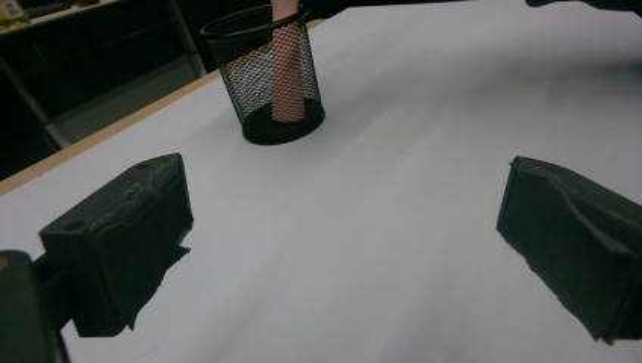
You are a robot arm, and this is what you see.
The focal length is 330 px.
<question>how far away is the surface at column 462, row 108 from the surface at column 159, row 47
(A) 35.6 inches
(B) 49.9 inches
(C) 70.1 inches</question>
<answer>C</answer>
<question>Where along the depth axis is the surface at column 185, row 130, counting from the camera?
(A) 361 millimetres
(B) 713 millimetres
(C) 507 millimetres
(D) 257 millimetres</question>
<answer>A</answer>
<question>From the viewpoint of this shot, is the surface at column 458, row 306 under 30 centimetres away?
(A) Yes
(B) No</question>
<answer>A</answer>
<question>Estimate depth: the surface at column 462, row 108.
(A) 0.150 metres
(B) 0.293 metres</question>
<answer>B</answer>
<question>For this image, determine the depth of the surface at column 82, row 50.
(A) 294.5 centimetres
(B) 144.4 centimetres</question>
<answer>B</answer>
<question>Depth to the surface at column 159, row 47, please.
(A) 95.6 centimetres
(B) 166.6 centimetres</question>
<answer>B</answer>
